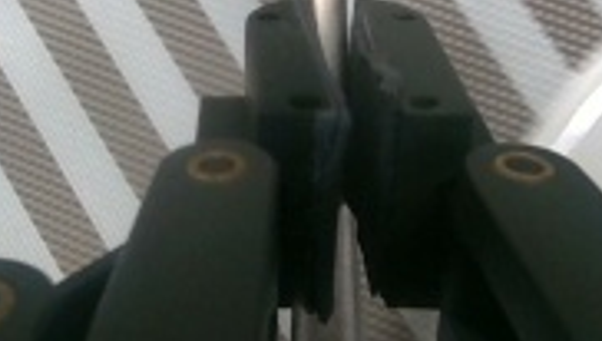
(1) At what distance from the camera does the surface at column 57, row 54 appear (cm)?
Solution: 15.4
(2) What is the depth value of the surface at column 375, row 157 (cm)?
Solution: 8.8
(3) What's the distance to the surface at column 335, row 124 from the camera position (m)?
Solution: 0.084
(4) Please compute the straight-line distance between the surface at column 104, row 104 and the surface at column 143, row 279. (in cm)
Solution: 9.7
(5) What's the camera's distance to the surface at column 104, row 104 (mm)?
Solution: 153
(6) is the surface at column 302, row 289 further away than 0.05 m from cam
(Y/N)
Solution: Y.
